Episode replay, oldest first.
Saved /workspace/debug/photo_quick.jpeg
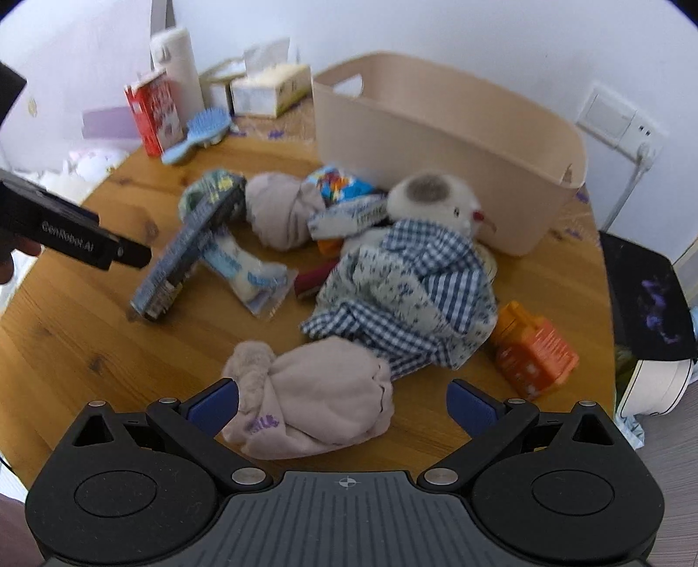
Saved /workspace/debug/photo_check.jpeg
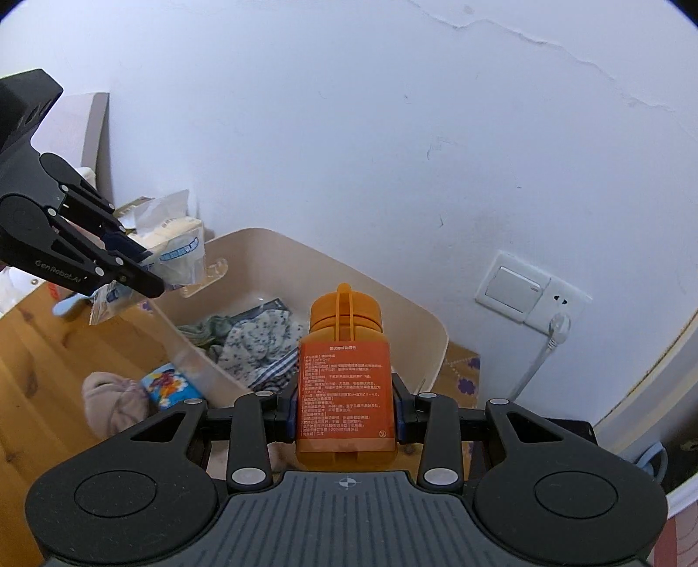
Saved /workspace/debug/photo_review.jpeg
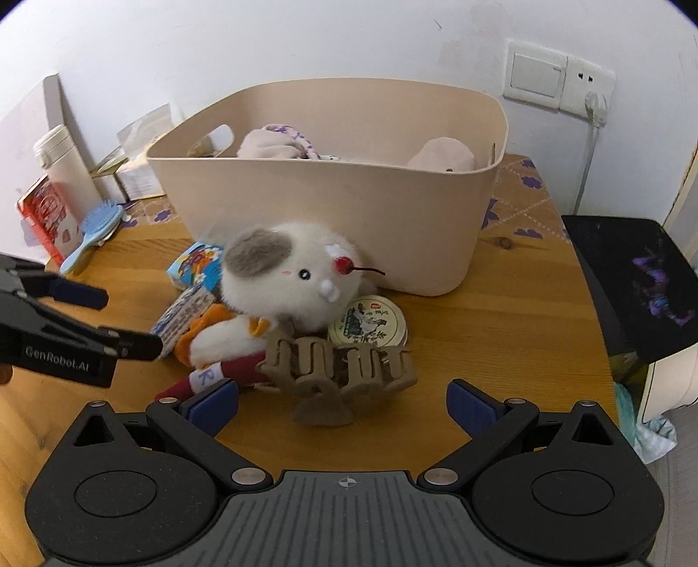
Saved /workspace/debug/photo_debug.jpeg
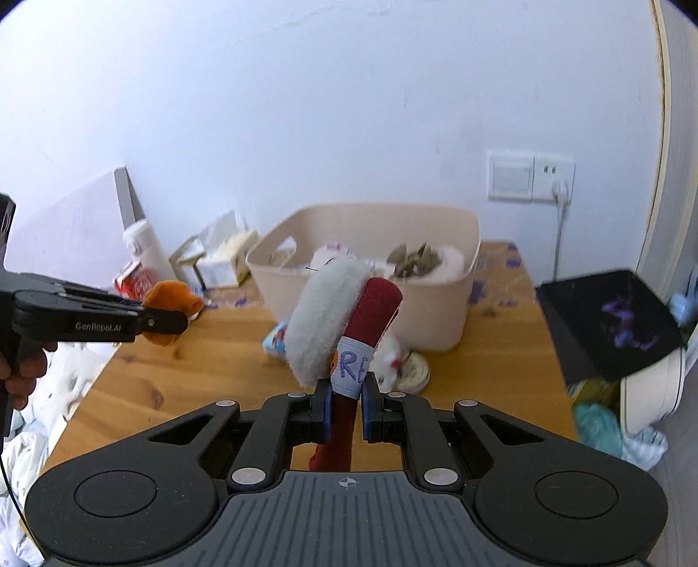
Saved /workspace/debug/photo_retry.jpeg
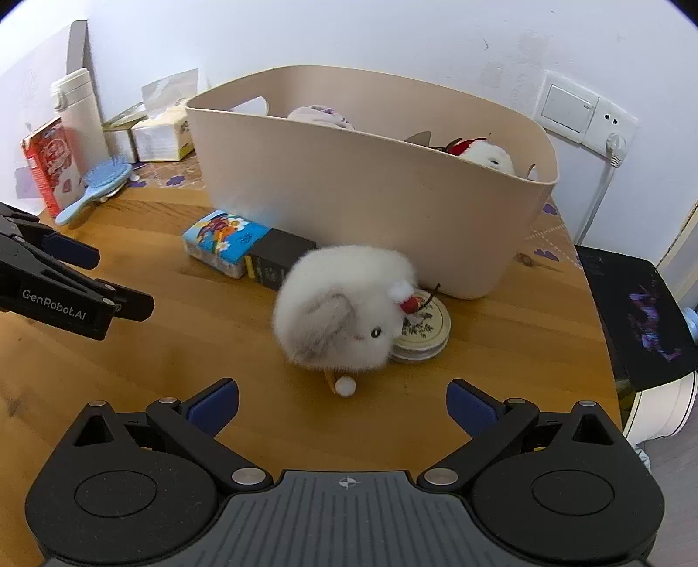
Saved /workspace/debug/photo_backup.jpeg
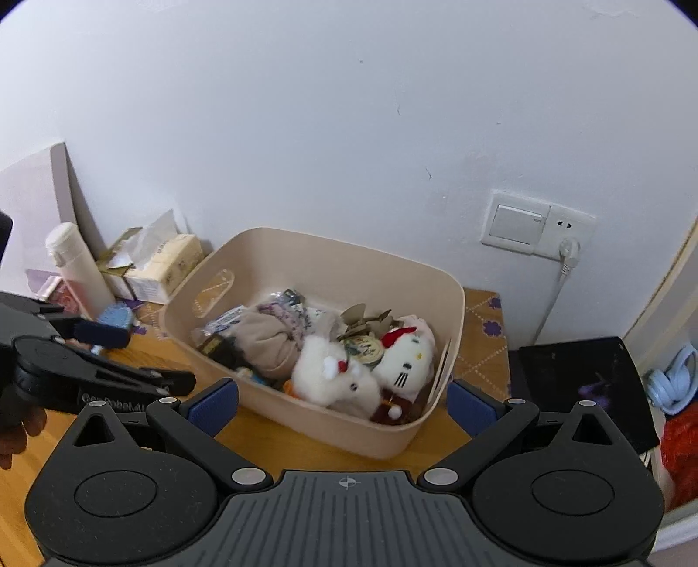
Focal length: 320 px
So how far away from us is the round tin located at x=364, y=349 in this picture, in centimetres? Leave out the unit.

33.7

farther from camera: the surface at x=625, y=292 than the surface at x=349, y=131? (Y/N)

Y

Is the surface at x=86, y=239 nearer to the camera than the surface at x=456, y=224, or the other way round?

surface at x=456, y=224

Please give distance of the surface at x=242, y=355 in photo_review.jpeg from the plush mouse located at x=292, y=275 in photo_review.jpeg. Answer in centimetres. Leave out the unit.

5.9

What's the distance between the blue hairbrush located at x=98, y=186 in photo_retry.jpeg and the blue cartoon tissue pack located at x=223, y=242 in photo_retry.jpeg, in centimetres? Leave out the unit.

24.9

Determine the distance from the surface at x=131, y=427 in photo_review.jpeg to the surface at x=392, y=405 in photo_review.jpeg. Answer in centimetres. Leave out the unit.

16.1

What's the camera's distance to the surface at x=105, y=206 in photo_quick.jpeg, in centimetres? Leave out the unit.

35.0

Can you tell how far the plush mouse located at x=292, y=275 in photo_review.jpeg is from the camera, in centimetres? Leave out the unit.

17.2

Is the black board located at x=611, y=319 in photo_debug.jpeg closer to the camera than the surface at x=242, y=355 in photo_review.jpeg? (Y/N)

N

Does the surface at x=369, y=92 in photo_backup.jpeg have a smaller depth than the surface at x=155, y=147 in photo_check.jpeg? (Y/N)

Y

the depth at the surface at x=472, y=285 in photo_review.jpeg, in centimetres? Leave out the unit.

25.5

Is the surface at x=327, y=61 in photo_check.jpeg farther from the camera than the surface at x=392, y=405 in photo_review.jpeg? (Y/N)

Y

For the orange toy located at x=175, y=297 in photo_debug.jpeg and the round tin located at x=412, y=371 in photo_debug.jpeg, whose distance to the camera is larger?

round tin

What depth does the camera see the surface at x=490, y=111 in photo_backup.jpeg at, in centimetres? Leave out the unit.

31.0

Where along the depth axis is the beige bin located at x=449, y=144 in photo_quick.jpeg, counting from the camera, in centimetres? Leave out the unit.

24.0

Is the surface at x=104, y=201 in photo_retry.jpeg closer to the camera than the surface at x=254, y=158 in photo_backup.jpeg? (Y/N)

Y

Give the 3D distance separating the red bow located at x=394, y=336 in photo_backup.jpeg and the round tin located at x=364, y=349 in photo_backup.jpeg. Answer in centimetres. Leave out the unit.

3.5

